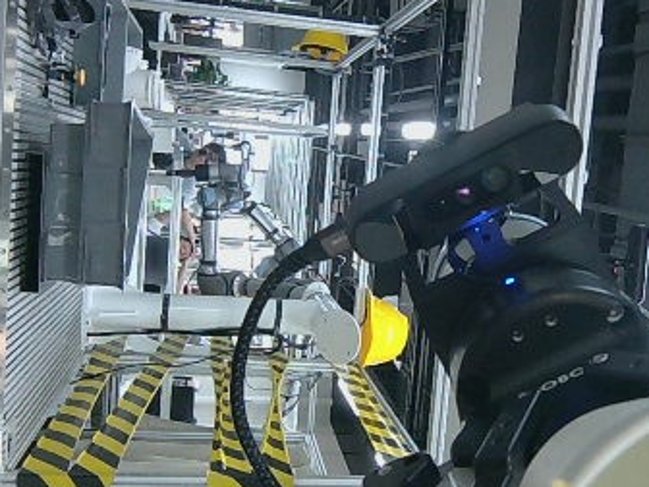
1. How far from the camera would you say point 55,373 is?
2.49 m
2. Can you measure point 20,443 to point 55,373?
0.43 m
3. Point 20,443 is how far from the camera?
2.08 m
4. is point 43,12 more distant from the lens than point 439,250
(yes/no)
Yes
5. What distance separates point 551,412 from the camera?
0.27 m
6. is point 468,273 behind point 107,124 depth-wise
(yes/no)
No
